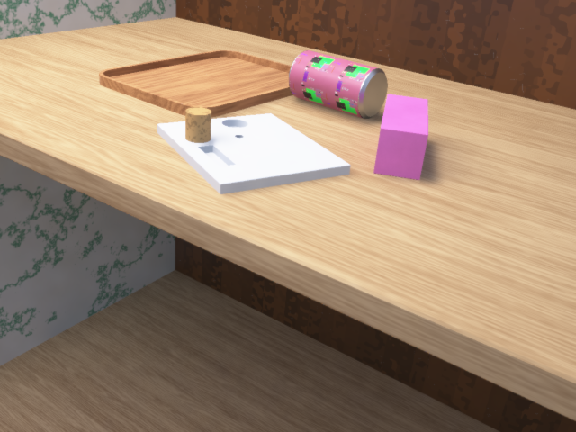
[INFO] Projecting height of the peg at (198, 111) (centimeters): 3.1
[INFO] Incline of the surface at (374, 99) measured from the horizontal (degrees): 90
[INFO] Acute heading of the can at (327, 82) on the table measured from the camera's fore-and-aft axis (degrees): 53
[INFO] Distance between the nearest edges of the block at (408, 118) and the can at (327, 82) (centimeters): 4.0
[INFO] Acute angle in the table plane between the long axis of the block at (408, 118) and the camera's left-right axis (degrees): 79
